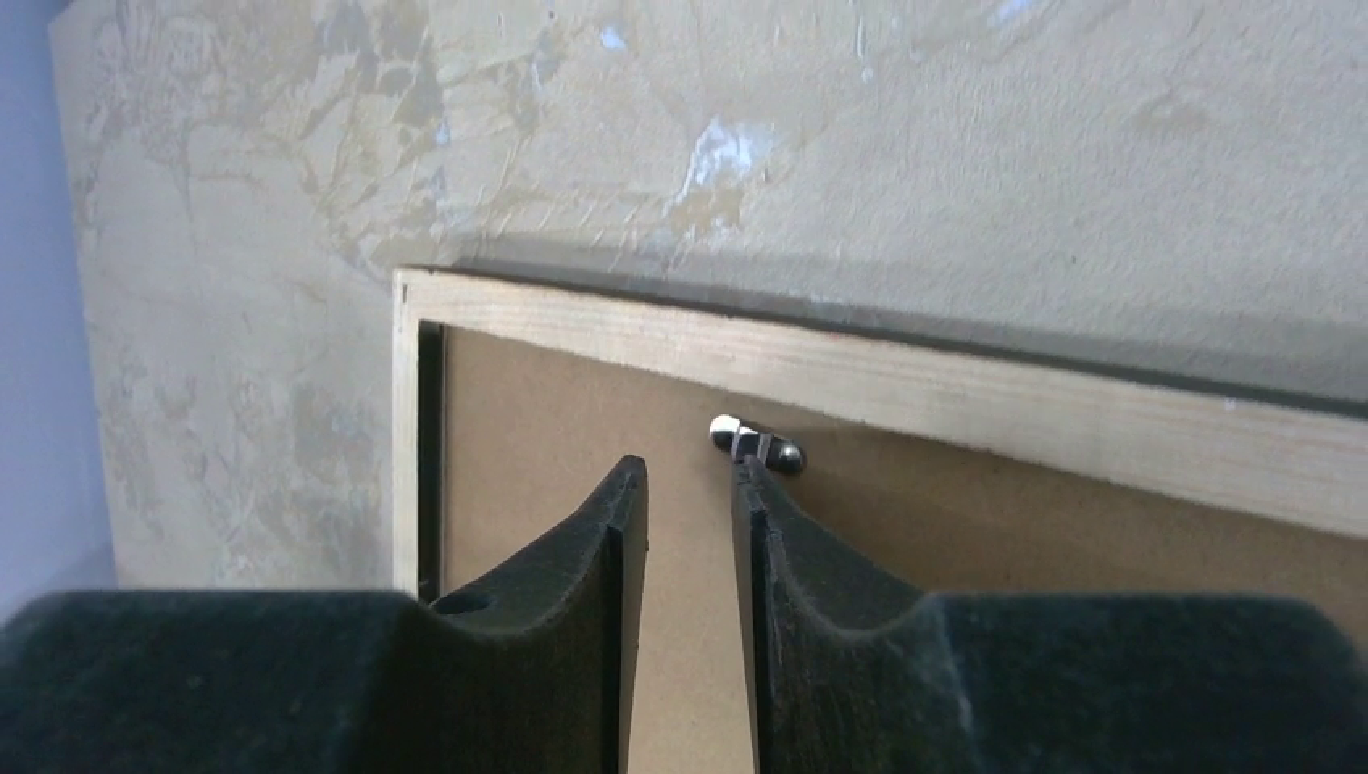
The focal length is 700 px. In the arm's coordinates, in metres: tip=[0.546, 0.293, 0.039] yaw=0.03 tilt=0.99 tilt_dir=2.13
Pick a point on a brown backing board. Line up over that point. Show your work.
Brown backing board: at (971, 520)
Spot straight below the gripper: (720, 462)
Error right in the image ~ 0.055 m
Error up in the image ~ -0.005 m
Image right, in the arm's axes = (cos(yaw), sin(yaw)) = (cos(0.03), sin(0.03)) = (1.000, 0.030)
Image up, in the arm's axes = (-sin(yaw), cos(yaw)) = (-0.030, 1.000)
Move = error right * image right + error up * image up = 0.055 * (1.000, 0.030) + (-0.005) * (-0.030, 1.000) = (0.055, -0.003) m
New position = tip + move = (0.546, 0.293) + (0.055, -0.003) = (0.601, 0.290) m
Distance to move = sqrt(0.055**2 + (-0.003)**2) = 0.055 m
Already lined up (within 0.02 m)? 0.055 >= 0.02, so no
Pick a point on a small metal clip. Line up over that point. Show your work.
Small metal clip: at (742, 439)
Spot straight below the gripper: (720, 462)
Error right in the image ~ 0.006 m
Error up in the image ~ 0.006 m
Image right, in the arm's axes = (cos(yaw), sin(yaw)) = (cos(0.03), sin(0.03)) = (1.000, 0.030)
Image up, in the arm's axes = (-sin(yaw), cos(yaw)) = (-0.030, 1.000)
Move = error right * image right + error up * image up = 0.006 * (1.000, 0.030) + 0.006 * (-0.030, 1.000) = (0.006, 0.006) m
New position = tip + move = (0.546, 0.293) + (0.006, 0.006) = (0.552, 0.299) m
Distance to move = sqrt(0.006**2 + 0.006**2) = 0.008 m
Already lined up (within 0.02 m)? 0.008 < 0.02, so yes
